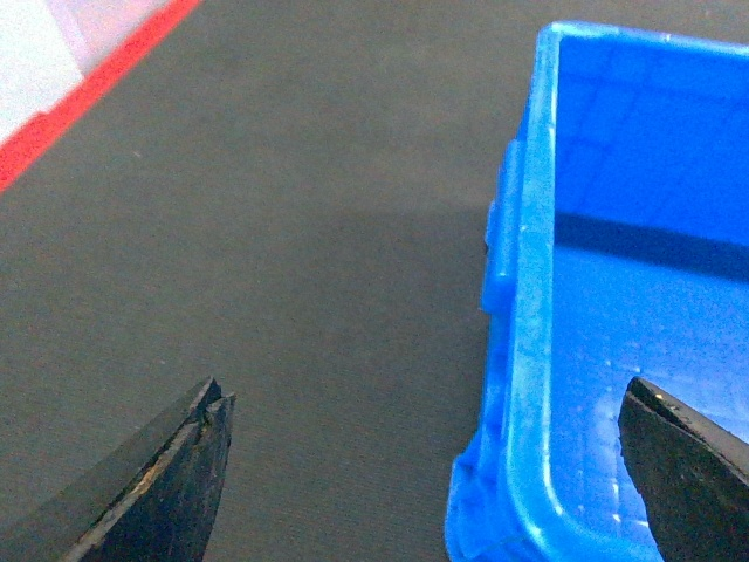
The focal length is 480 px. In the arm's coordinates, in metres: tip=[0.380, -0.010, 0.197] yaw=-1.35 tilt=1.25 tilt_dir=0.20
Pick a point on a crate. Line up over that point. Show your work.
Crate: pixel (632, 294)
Spot straight below the gripper: below the image
Error right in the image ~ 0.207 m
Error up in the image ~ 0.205 m
Image right, in the arm's axes = (cos(yaw), sin(yaw)) = (cos(-1.35), sin(-1.35)) = (0.219, -0.976)
Image up, in the arm's axes = (-sin(yaw), cos(yaw)) = (0.976, 0.219)
Move = error right * image right + error up * image up = 0.207 * (0.219, -0.976) + 0.205 * (0.976, 0.219) = (0.245, -0.157) m
Target = tip + move = (0.380, -0.010) + (0.245, -0.157) = (0.625, -0.167) m
Length of the move = sqrt(0.245**2 + (-0.157)**2) = 0.291 m
Lined up before moving (within 0.02 m)? 0.291 >= 0.02, so no
